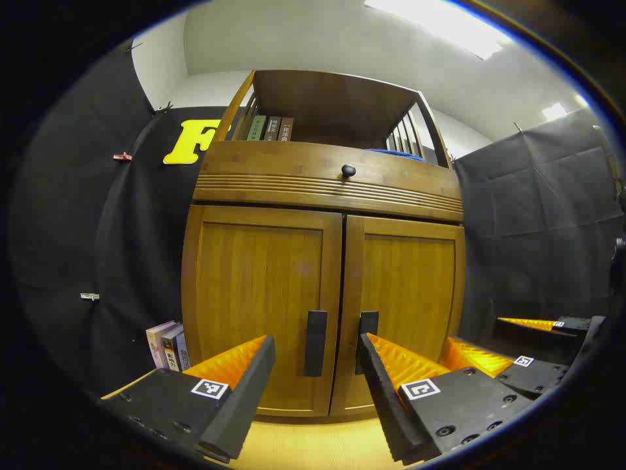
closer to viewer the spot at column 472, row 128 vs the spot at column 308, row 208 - The spot at column 308, row 208.
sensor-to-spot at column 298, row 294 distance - 32.4 cm.
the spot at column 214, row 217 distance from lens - 32.6 cm.
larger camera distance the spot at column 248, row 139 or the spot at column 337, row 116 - The spot at column 337, row 116.
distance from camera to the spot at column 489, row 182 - 85.0 cm.
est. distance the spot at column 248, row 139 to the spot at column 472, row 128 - 248.2 cm.
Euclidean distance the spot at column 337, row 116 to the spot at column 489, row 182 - 95.1 cm.
